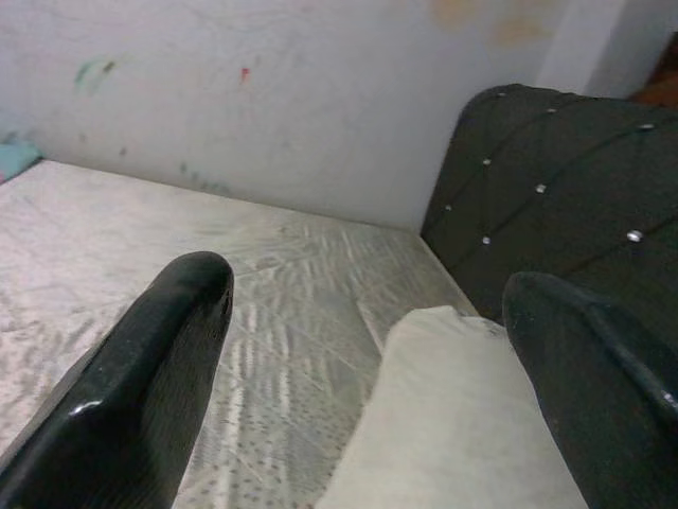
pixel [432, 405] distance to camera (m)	0.529
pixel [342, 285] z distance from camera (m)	1.051
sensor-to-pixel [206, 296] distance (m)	0.082
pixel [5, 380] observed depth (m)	0.566
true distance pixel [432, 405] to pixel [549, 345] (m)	0.481
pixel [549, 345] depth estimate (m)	0.084
